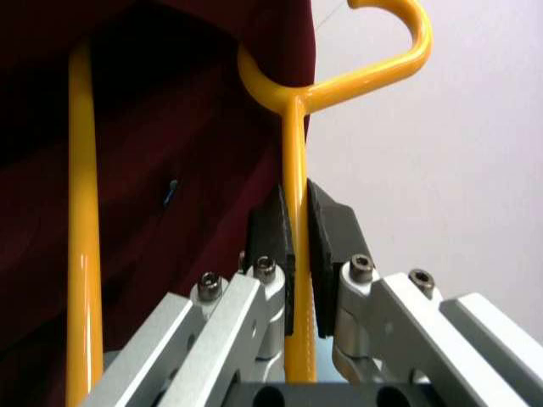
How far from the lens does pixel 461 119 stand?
504mm

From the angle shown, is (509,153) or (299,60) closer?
(299,60)

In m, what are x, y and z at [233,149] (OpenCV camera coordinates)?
(-0.023, -0.027, 0.179)

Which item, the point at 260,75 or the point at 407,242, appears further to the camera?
the point at 407,242

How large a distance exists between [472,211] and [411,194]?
0.101 metres

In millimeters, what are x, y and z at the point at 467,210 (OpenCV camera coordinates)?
(360, 7, 494)

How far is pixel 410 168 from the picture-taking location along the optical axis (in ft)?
1.739

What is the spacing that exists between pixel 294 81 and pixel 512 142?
528 millimetres

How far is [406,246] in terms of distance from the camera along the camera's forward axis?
0.527 meters

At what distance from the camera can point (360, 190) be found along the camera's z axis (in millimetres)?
556

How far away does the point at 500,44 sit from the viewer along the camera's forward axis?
497 millimetres

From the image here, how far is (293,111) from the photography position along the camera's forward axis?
142mm

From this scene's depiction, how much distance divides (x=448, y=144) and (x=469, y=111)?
0.185 feet

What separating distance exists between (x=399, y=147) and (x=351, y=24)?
0.696 feet

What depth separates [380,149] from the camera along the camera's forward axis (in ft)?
1.792

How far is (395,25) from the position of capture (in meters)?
0.547
